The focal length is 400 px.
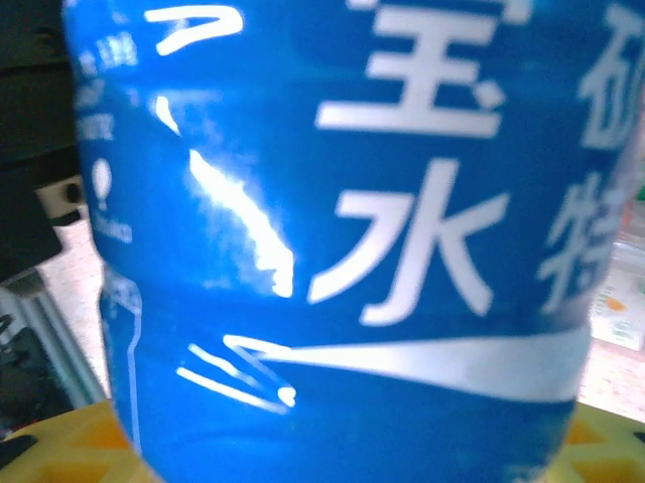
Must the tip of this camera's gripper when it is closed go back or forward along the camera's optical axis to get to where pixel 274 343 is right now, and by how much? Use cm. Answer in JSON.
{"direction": "back", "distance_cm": 3.5}

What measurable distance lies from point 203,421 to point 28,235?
0.075m

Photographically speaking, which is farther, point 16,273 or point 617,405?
point 617,405

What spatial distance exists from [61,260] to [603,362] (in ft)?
2.169

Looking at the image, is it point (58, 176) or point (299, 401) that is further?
point (58, 176)

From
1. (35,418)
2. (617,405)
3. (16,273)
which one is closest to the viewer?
(16,273)

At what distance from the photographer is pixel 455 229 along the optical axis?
0.201 ft

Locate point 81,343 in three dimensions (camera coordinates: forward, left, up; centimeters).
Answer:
(49.1, 30.5, -12.3)

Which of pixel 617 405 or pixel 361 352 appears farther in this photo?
pixel 617 405

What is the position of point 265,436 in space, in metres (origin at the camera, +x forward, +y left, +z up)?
(0.054, 0.008, -0.026)

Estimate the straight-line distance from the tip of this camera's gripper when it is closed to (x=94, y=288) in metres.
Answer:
0.530

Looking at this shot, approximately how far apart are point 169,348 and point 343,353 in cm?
2.8

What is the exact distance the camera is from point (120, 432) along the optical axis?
6.4 cm

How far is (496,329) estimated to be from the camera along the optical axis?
64mm

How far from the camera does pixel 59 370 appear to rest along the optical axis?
1.577ft

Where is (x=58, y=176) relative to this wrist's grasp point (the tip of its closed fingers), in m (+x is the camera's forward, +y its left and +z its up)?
(0.017, 0.076, 0.054)

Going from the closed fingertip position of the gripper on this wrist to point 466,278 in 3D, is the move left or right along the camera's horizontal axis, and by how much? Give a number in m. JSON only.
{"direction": "right", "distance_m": 0.021}

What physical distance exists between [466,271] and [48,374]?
0.565 metres

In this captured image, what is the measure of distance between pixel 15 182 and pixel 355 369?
93 millimetres

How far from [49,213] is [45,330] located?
1.702 ft

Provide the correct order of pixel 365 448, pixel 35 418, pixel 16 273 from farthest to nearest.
pixel 35 418 → pixel 16 273 → pixel 365 448

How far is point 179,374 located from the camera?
2.37 inches

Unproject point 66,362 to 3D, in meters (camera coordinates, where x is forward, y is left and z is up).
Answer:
(0.484, 0.320, -0.146)

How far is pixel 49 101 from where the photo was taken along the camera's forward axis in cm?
9.9

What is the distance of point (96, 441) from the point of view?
0.202ft

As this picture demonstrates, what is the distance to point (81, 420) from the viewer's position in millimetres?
67

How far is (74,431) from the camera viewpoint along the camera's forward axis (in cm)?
6.4
